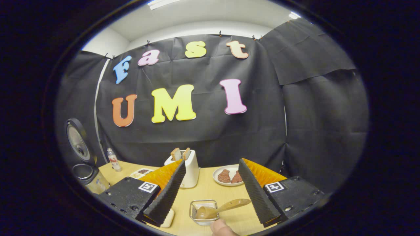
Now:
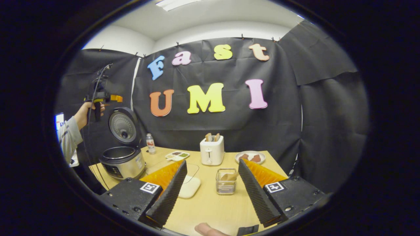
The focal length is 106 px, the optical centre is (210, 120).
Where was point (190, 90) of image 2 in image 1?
[154, 95]
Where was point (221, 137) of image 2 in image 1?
[192, 151]
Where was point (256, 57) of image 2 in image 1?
[234, 55]
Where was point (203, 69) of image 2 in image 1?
[171, 69]
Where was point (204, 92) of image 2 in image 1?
[171, 96]
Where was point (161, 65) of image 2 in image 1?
[127, 66]
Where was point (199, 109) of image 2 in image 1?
[165, 117]
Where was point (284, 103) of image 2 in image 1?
[266, 105]
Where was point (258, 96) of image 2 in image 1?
[235, 98]
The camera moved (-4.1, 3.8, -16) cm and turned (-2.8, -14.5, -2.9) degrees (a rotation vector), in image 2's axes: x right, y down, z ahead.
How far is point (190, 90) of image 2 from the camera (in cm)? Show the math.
In image 1: (154, 95)
Lens distortion: too large to triangulate
Estimated depth ≈ 98.2 cm
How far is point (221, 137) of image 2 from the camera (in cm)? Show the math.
In image 1: (192, 151)
Lens distortion: too large to triangulate
Estimated depth ≈ 73.6 cm
